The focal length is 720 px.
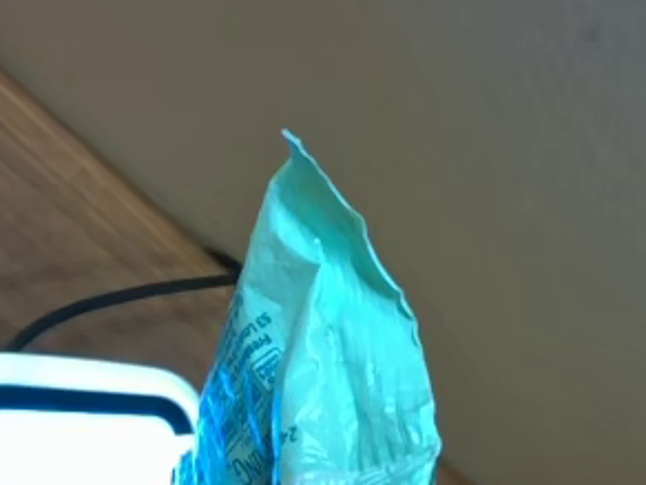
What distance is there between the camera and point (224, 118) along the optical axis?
28.9cm

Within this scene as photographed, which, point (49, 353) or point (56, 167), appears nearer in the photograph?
point (49, 353)

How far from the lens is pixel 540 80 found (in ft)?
0.763

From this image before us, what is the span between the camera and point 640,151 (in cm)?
23.9

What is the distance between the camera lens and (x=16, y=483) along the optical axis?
7.17 inches

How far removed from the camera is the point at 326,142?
0.281m

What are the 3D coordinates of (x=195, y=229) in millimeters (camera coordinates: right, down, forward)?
(-60, -6, 346)

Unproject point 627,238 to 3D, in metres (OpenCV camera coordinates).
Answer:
(0.115, -0.002, 0.267)

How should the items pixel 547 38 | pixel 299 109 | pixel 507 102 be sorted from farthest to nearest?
pixel 299 109 > pixel 507 102 > pixel 547 38

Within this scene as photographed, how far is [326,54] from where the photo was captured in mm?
252

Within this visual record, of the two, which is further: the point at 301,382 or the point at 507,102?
the point at 507,102

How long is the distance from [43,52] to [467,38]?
0.168 metres

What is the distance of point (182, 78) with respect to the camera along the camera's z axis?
0.280 metres

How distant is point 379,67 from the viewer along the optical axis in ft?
0.816

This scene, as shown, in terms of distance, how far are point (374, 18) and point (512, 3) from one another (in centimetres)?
4.4

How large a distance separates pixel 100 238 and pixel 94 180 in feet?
0.087

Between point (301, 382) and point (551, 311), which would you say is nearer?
point (301, 382)

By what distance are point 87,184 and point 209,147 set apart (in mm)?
59

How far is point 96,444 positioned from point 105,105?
0.513ft

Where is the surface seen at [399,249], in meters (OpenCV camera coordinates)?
(0.034, 0.003, 0.312)

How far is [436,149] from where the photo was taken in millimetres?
266

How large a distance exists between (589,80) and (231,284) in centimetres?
20.0

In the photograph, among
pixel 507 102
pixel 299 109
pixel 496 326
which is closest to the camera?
pixel 507 102
